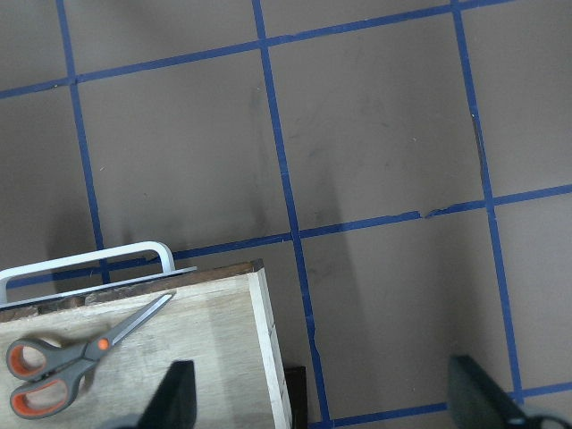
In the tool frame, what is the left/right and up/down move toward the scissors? 23.8 cm left, 13.1 cm down
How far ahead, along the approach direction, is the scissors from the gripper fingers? around 22.0 cm
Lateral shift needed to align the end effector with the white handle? 12.0 cm left
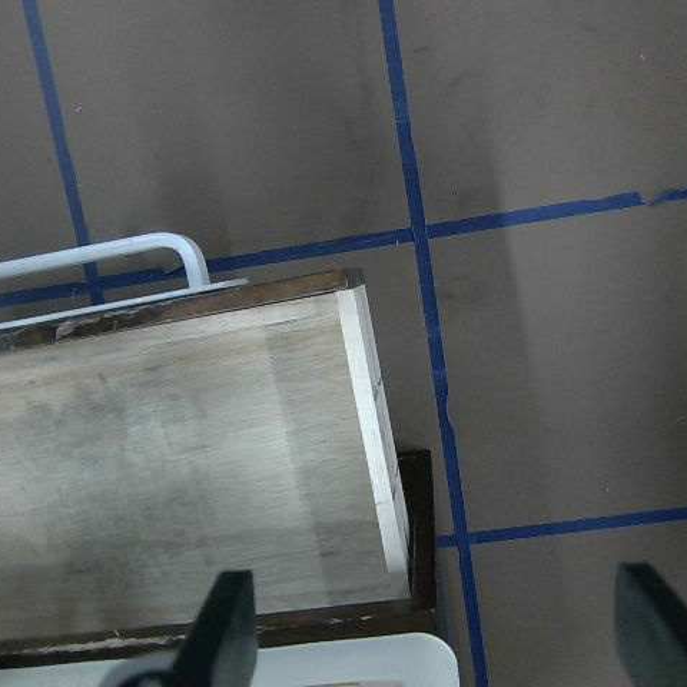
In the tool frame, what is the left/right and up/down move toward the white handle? 13.4 cm left, 9.2 cm up
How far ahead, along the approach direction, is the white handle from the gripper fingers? around 17.7 cm
